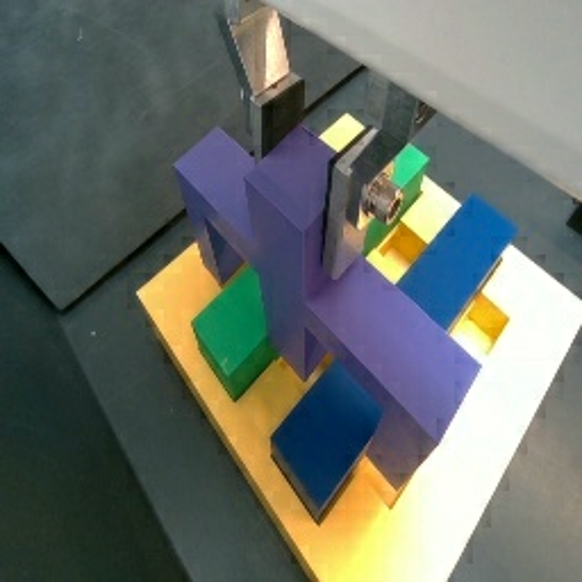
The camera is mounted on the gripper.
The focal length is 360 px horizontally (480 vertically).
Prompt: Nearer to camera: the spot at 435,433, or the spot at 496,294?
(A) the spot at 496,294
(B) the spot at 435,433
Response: (B) the spot at 435,433

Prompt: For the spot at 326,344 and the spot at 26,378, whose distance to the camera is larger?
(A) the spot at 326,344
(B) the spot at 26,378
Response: (B) the spot at 26,378

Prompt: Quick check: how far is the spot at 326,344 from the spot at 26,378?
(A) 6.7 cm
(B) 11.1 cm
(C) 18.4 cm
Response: (C) 18.4 cm

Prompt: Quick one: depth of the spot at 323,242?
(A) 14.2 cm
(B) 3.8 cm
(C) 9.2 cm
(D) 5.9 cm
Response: (A) 14.2 cm

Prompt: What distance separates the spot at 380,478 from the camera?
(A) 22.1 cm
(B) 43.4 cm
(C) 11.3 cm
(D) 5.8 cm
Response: (A) 22.1 cm

